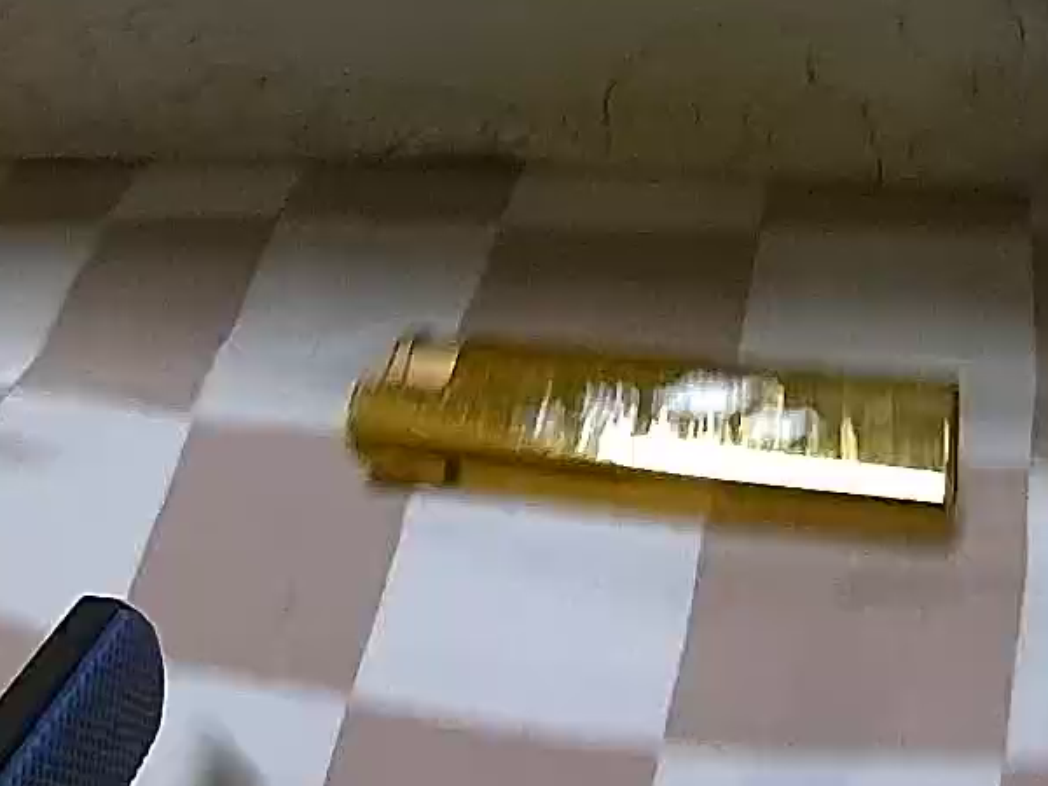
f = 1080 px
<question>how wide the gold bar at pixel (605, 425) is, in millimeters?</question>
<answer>About 19 millimeters, judging by the image.</answer>
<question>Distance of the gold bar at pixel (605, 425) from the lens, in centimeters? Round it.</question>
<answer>Estimated at 13 centimeters.</answer>
